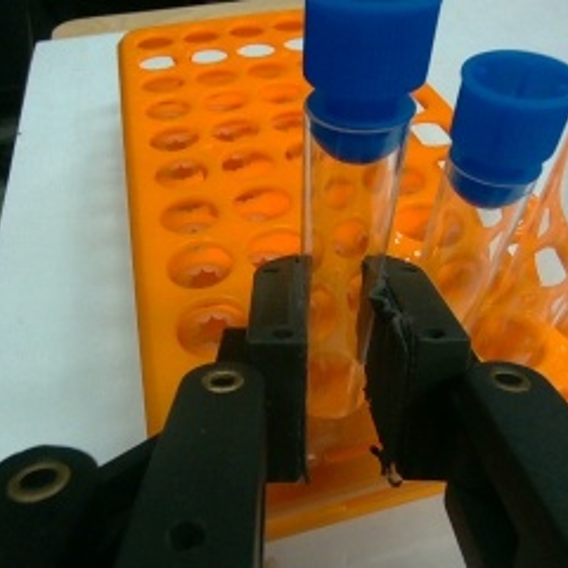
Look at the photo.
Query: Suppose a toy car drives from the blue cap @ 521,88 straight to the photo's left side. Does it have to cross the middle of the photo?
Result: yes
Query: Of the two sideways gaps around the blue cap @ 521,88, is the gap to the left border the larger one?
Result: yes
